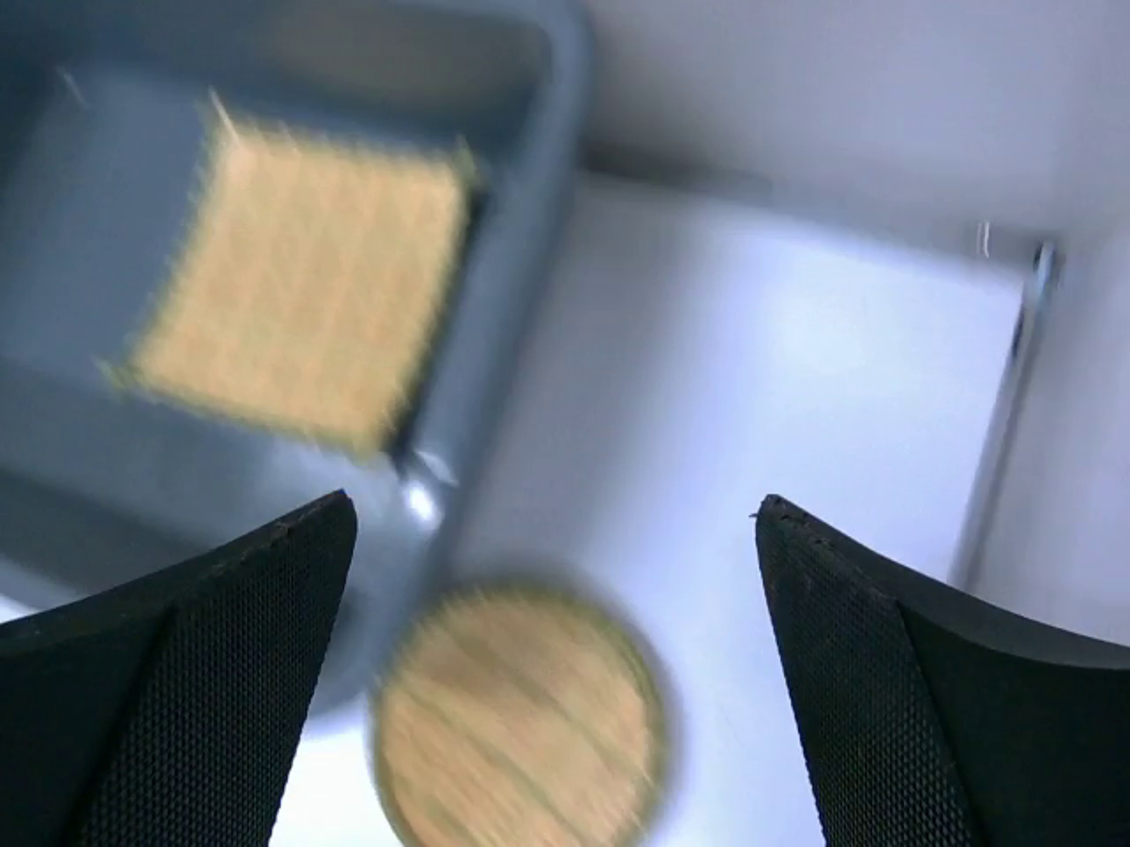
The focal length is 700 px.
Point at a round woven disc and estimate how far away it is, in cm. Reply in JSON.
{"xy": [519, 719], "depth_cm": 41.6}
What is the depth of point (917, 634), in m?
0.08
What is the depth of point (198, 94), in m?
0.51
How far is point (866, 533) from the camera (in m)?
0.40
